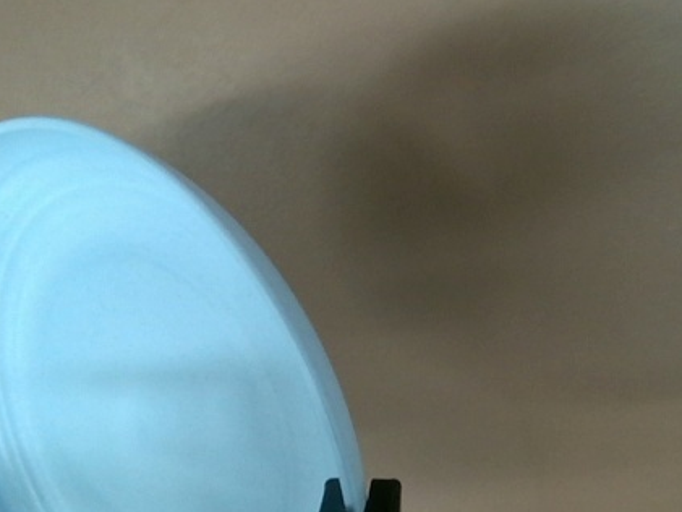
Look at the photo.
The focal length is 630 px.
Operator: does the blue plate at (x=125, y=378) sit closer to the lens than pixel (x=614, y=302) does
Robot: yes
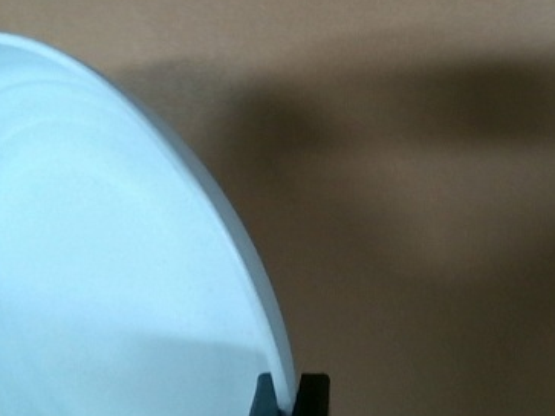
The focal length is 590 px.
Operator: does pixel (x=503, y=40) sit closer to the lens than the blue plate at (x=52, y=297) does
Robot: yes
